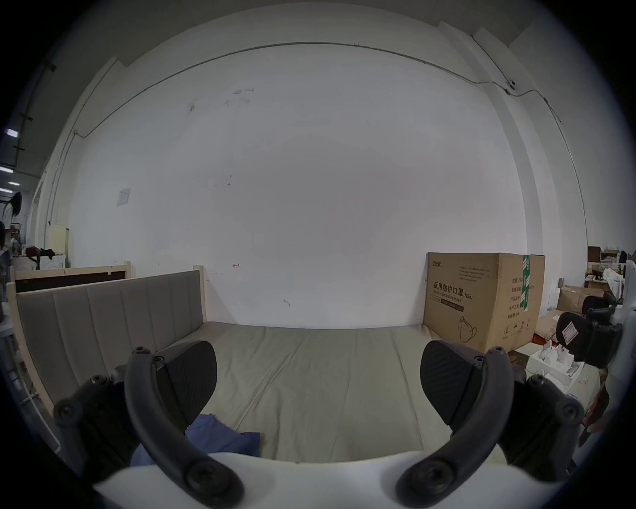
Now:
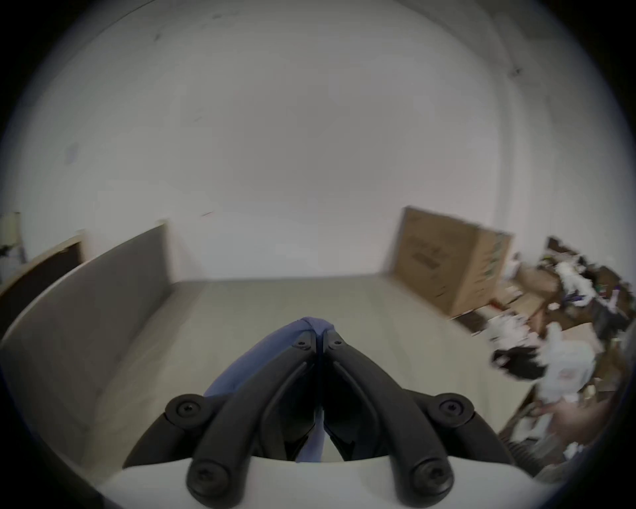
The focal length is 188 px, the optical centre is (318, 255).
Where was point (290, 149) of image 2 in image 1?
[309, 207]
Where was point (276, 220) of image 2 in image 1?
[299, 273]
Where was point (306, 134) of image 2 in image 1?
[323, 192]
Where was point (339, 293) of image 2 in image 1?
[360, 343]
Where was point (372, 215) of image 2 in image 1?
[394, 264]
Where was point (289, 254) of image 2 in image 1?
[311, 305]
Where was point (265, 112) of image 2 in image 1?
[286, 176]
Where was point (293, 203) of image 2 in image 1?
[315, 256]
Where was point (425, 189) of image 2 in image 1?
[448, 230]
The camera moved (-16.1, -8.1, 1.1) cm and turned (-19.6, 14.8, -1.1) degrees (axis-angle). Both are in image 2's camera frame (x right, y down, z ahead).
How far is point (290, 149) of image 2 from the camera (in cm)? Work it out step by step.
Same point in image 1: (309, 207)
Lens distortion: too large to triangulate
Estimated depth ≈ 90.3 cm
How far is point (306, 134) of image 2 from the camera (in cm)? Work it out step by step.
Same point in image 1: (323, 192)
Lens distortion: too large to triangulate
Estimated depth ≈ 89.3 cm
